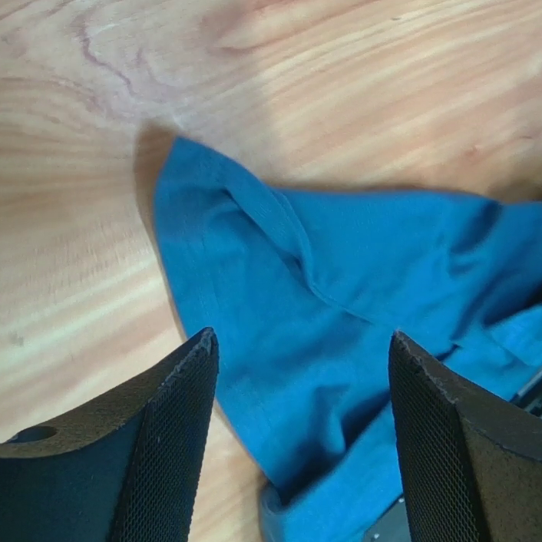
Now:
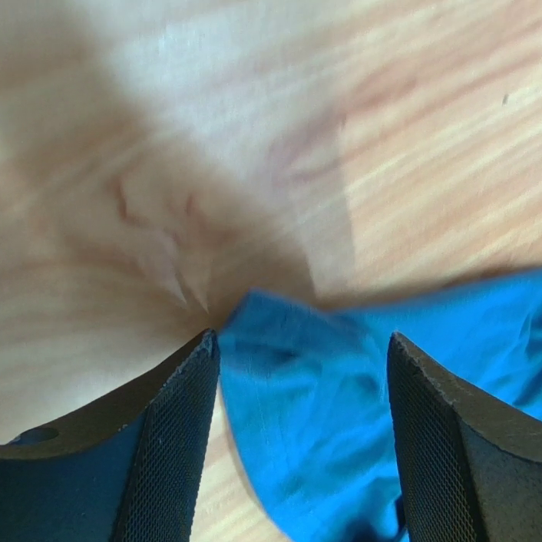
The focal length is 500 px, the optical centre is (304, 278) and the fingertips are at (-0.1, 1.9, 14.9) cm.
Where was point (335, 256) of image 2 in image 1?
[263, 134]
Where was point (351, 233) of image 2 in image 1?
[276, 115]
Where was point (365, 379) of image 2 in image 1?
[294, 262]
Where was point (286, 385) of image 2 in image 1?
[218, 250]
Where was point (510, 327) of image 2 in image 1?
[426, 238]
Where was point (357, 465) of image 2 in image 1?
[299, 361]
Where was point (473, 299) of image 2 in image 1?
[394, 208]
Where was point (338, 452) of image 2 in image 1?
[280, 346]
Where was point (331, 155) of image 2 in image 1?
[253, 36]
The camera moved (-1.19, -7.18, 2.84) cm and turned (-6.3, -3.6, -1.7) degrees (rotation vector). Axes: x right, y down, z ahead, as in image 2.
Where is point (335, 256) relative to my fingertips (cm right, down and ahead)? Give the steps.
In image 1: (263, 134)
Lens distortion: small
Without the rotation = (263, 134) rotated by (6.3, 3.6, 1.7) degrees = (299, 72)
Shift in y = 72 - 256 = -184 px
Pixels from centre = 72 - 278 = -206 px
Depth = (focal length * move down - pixels from centre * move ahead) / shift = (500 * (-7.18) - (-206) * 2.84) / (-184) = (-3590 - (-585.04)) / (-184) = -3004.96 / (-184) = 16.3 cm
Right of the camera = (x - centre x) * depth / focal length = (335 - 304) * 16.3 / 500 = 1.0 cm
Down from the camera = (y - centre y) * depth / focal length = (256 - 278) * 16.3 / 500 = -0.7 cm
From the fingertips = (right, down, depth) - fingertips = (1.0, -0.7, 16.3) - (-0.1, 1.9, 14.9) = (1.1, -2.6, 1.4) cm
Between the fingers? no
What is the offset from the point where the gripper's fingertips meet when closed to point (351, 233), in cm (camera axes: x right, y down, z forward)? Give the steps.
In image 1: (276, 115)
Lens distortion: small
Without the rotation = (276, 115) rotated by (6.3, 3.6, 1.7) degrees = (313, 52)
Shift in y = 52 - 233 = -181 px
Pixels from centre = 52 - 278 = -226 px
Depth = (focal length * move down - pixels from centre * move ahead) / shift = (500 * (-7.18) - (-226) * 2.84) / (-181) = (-3590 - (-641.84)) / (-181) = -2948.16 / (-181) = 16.3 cm
Right of the camera = (x - centre x) * depth / focal length = (351 - 304) * 16.3 / 500 = 1.5 cm
Down from the camera = (y - centre y) * depth / focal length = (233 - 278) * 16.3 / 500 = -1.5 cm
From the fingertips = (right, down, depth) - fingertips = (1.5, -1.5, 16.3) - (-0.1, 1.9, 14.9) = (1.6, -3.4, 1.4) cm
Between the fingers? no
